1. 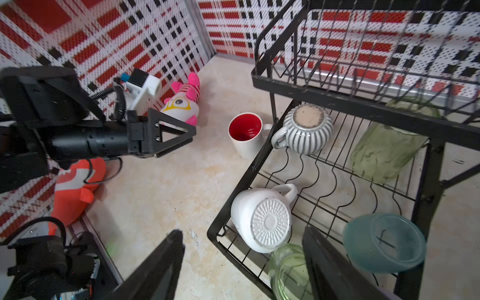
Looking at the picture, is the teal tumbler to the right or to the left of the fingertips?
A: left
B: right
B: right
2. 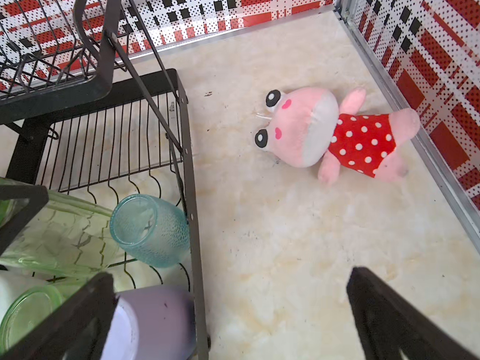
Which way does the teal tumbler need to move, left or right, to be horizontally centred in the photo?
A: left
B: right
B: right
